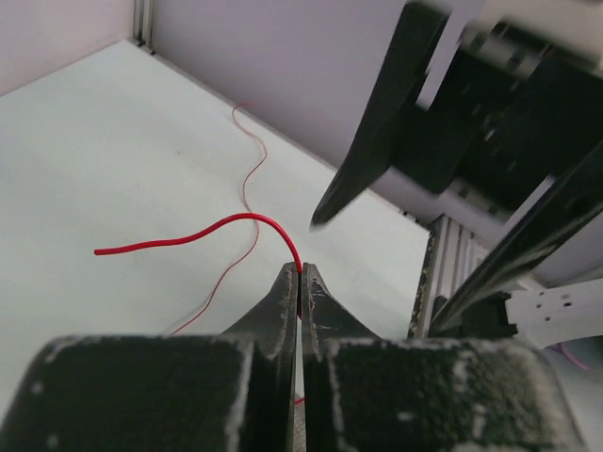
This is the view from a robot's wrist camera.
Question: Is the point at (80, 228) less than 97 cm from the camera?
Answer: yes

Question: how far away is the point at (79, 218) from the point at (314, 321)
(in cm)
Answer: 49.0 cm or so.

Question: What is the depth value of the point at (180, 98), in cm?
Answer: I'd estimate 67.4 cm.

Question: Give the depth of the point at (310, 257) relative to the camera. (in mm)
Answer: About 591 mm from the camera.

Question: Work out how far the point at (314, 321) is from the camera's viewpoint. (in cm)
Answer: 8.8 cm, roughly.

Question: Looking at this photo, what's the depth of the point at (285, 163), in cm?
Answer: I'd estimate 68.6 cm.

